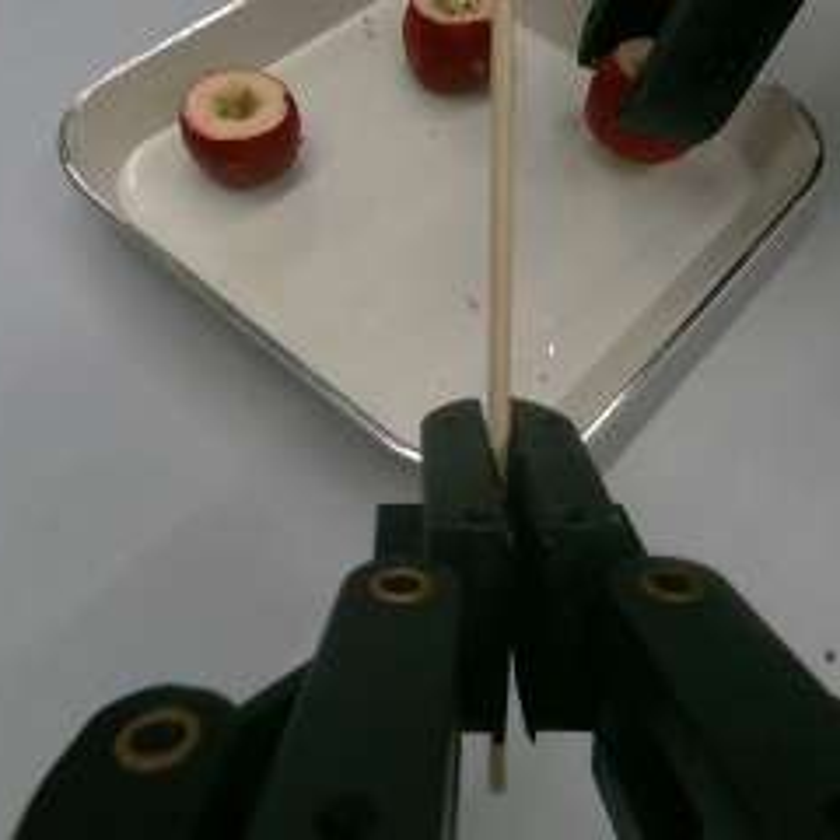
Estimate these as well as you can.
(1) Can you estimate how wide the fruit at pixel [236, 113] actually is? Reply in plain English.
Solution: Width-wise, the fruit at pixel [236, 113] comes in at 2.8cm.
